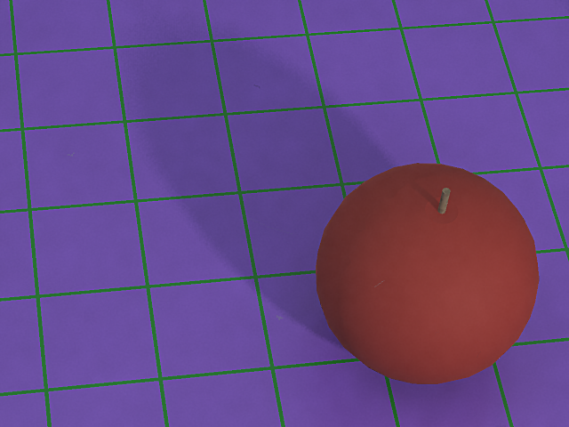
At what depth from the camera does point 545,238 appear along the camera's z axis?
2.062 ft

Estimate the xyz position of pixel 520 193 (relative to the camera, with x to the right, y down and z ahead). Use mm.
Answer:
(88, -7, 641)

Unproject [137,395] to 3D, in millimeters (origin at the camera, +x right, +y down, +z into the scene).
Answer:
(-49, 61, 575)

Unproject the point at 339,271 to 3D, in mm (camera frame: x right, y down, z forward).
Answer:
(18, 19, 551)

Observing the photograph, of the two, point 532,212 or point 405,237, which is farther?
point 532,212

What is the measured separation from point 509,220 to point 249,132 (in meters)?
0.133

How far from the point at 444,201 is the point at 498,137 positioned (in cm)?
12.4

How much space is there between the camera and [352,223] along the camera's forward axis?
1.811 feet

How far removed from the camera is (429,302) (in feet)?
1.760

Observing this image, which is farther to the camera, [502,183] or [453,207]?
[502,183]

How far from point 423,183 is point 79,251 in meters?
0.133

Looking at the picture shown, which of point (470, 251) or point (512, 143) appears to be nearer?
point (470, 251)

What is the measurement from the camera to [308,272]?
2.005 ft

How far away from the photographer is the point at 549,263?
62.2 centimetres

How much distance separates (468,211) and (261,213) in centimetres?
10.4

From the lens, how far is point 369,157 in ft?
2.119

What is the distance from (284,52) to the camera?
0.676 meters

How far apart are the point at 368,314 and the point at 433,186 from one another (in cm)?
4.7

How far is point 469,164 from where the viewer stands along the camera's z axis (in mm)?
648

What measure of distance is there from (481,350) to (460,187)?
0.053 m

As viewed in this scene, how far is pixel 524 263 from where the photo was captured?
0.550m
